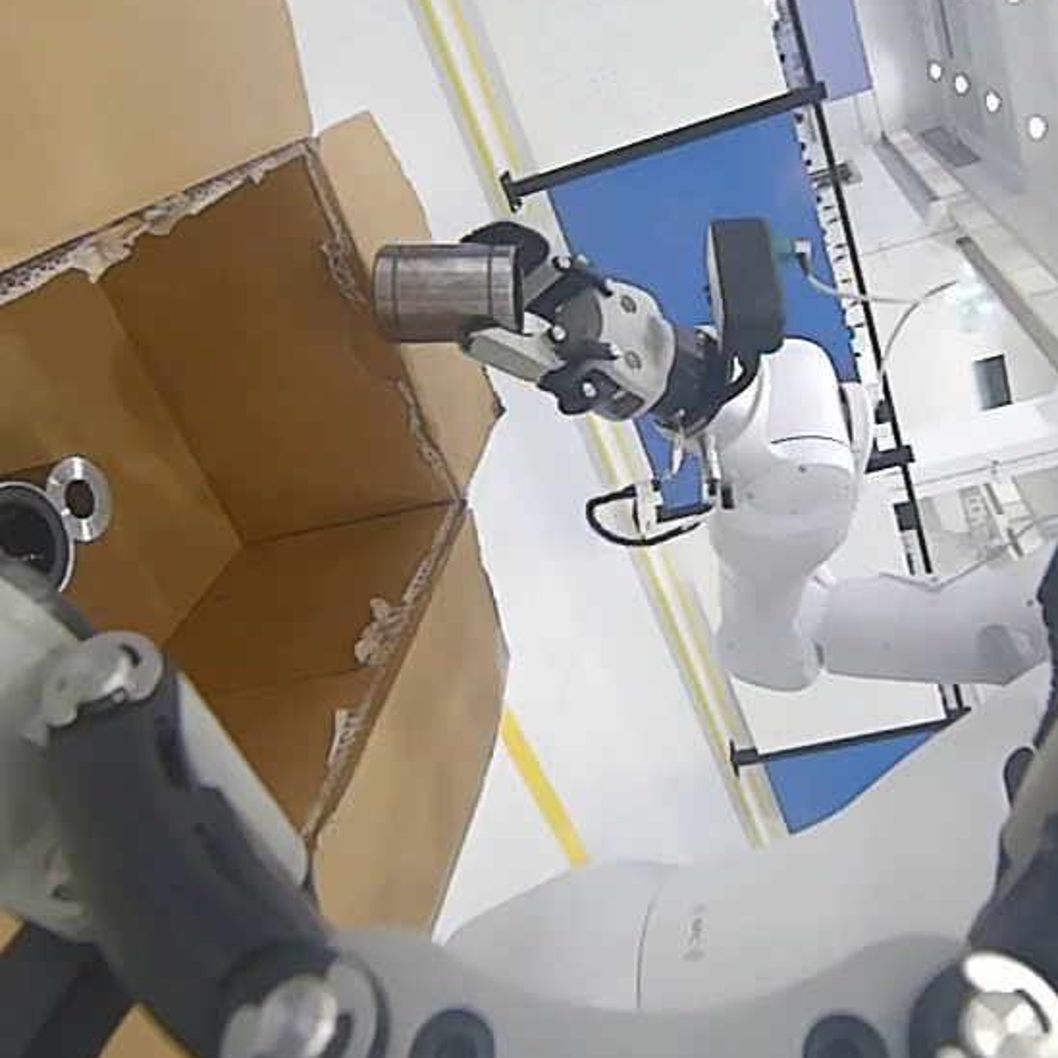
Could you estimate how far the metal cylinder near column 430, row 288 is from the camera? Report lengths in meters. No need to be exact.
0.47 m.
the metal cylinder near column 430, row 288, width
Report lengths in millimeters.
49 mm.
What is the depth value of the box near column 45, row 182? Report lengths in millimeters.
272 mm.
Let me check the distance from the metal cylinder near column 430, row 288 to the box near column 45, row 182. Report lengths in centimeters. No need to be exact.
21 cm.
